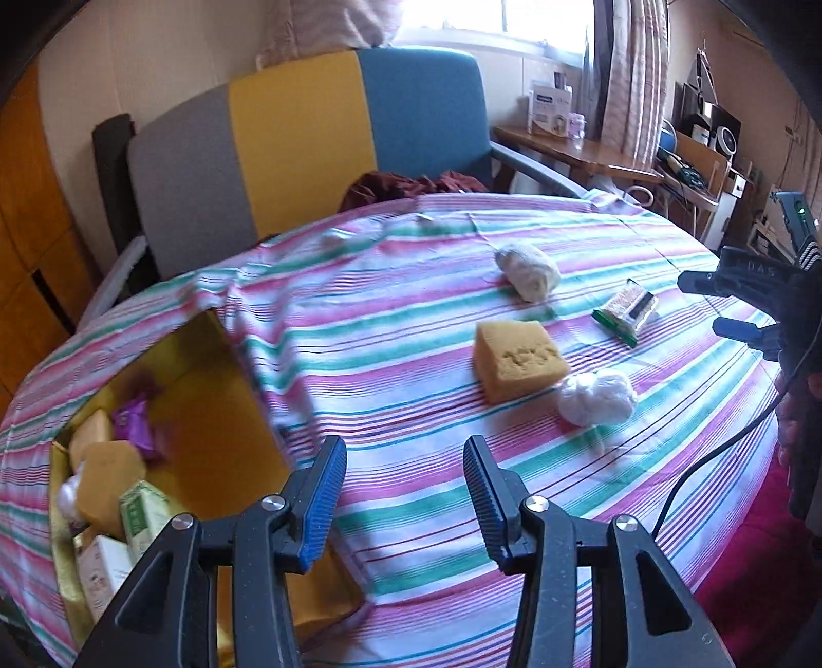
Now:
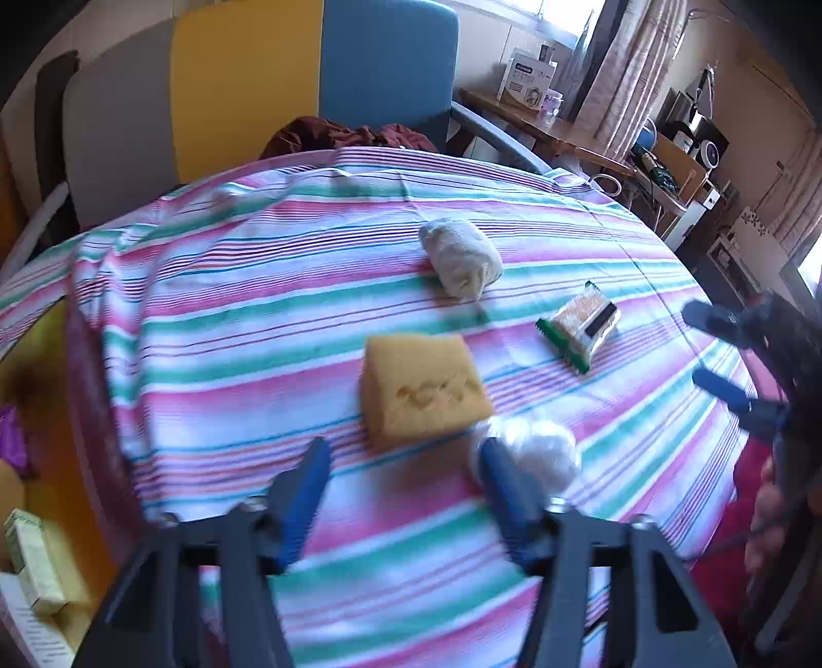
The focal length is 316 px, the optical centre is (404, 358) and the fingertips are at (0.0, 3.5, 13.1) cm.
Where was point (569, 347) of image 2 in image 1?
[618, 327]
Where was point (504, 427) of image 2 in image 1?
[577, 378]
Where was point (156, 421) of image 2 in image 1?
[314, 395]
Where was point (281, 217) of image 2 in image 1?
[386, 253]
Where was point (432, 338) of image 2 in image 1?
[520, 322]
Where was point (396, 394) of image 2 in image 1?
[503, 356]
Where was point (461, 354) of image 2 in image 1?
[541, 332]
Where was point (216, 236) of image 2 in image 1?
[333, 269]
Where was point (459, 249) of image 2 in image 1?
[527, 264]
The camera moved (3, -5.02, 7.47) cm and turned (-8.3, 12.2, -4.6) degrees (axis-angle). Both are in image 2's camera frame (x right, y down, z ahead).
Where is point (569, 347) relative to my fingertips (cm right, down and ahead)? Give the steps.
Match in image 1: (618, 327)
Lens distortion: noticeable, but triangulation still works here
Without the rotation = (618, 327) rotated by (8.3, -12.2, 4.6) degrees = (537, 299)
Disparity in y = 299 - 347 = -48 px
Pixels from centre = 299 - 358 = -59 px
Depth = (focal length * move down - pixels from centre * move ahead) / disparity = (316 * (-5.02) - (-59) * 7.47) / (-48) = (-1586.32 - (-440.73)) / (-48) = -1145.59 / (-48) = 23.9 cm
Right of the camera: about 13.8 cm
Down from the camera: about -0.9 cm
Offset = (right, down, depth) - fingertips = (13.8, -0.9, 23.9) - (0.0, 3.5, 13.1) = (13.8, -4.4, 10.8) cm
Would closing now pinch that exact spot? no
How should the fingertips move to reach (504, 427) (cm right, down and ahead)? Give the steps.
Match in image 1: (577, 378)
Lens distortion: noticeable, but triangulation still works here
Without the rotation = (577, 378) rotated by (8.3, -12.2, 4.6) degrees = (497, 342)
Disparity in y = 342 - 427 = -85 px
Pixels from centre = 342 - 358 = -16 px
Depth = (focal length * move down - pixels from centre * move ahead) / disparity = (316 * (-5.02) - (-16) * 7.47) / (-85) = (-1586.32 - (-119.52)) / (-85) = -1466.8 / (-85) = 17.3 cm
Right of the camera: about 5.8 cm
Down from the camera: about 4.0 cm
Offset = (right, down, depth) - fingertips = (5.8, 4.0, 17.3) - (0.0, 3.5, 13.1) = (5.8, 0.5, 4.2) cm
Would closing now pinch that exact spot? no
